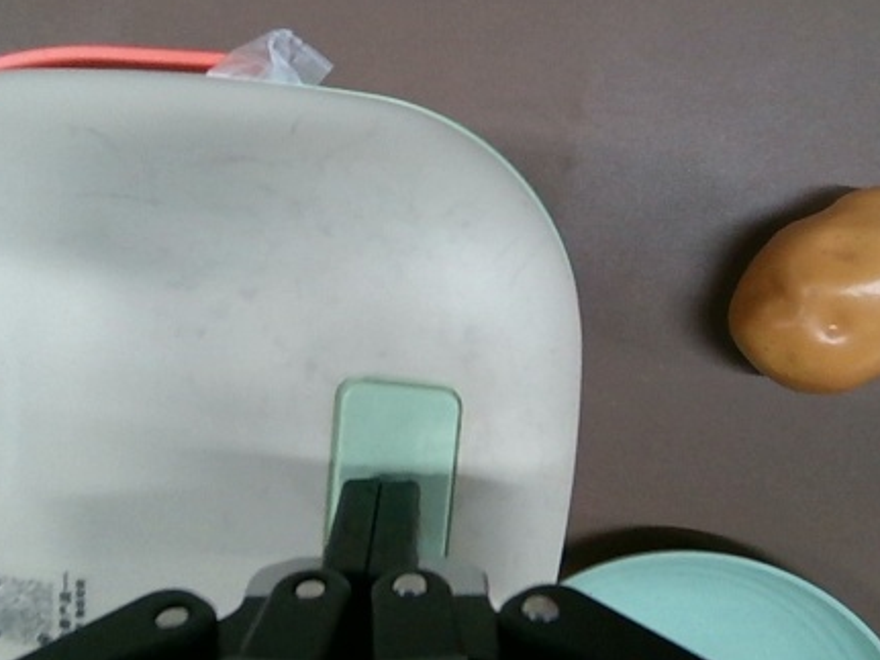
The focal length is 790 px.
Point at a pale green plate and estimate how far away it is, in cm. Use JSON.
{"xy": [736, 646], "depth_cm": 33.4}
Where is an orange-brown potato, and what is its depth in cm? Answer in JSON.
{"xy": [850, 287], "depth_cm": 27.7}
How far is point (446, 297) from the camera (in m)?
0.16
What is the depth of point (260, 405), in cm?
16.2
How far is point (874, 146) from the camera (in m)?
0.33
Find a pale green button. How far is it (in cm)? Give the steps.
Position in the image: (399, 428)
Opposite edges: (329, 461), (455, 473)
Size in the image = √((455 − 329)² + (473 − 461)²) = 127 px
Actual size ≈ 2.6 cm
Distance = focal length × actual size / size in the image = 790 × 2.6 / 127 = 16.2 cm
